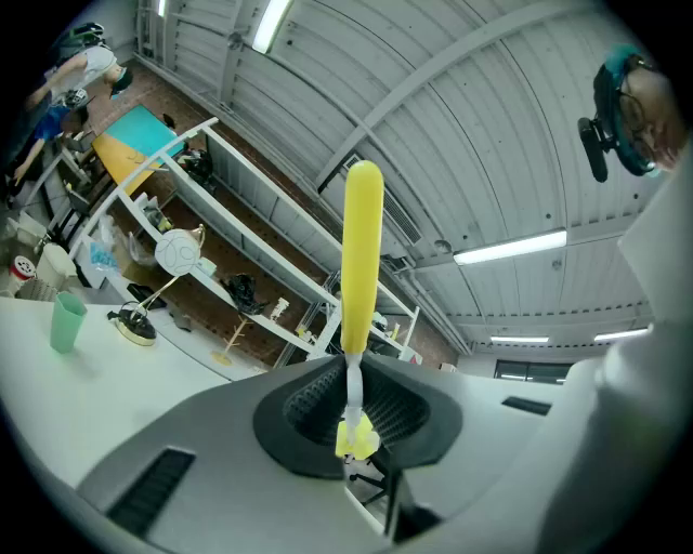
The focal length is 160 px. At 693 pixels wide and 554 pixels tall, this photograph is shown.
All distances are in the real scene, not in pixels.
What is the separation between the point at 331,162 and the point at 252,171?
96.4 centimetres

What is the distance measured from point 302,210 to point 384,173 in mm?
1145

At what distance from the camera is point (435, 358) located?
10.827 feet

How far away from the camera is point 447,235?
1.98 meters

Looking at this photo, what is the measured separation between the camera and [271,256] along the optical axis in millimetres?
1105

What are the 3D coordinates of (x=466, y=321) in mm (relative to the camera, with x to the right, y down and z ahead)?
(2603, 1035, 3114)

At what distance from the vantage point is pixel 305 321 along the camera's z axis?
69.86 inches

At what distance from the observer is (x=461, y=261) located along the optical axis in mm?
1670

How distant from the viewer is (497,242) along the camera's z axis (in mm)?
1295

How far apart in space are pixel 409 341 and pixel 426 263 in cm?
148.6

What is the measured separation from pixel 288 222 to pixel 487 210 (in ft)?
7.11

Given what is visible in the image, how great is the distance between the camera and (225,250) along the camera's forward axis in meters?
1.45

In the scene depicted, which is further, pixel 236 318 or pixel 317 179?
pixel 317 179

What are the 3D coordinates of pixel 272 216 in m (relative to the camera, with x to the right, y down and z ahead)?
(-0.820, -0.629, 1.603)

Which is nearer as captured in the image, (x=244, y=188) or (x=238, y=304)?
(x=238, y=304)

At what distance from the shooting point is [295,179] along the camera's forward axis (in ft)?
6.29

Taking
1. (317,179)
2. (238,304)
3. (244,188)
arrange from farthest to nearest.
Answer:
(317,179), (244,188), (238,304)
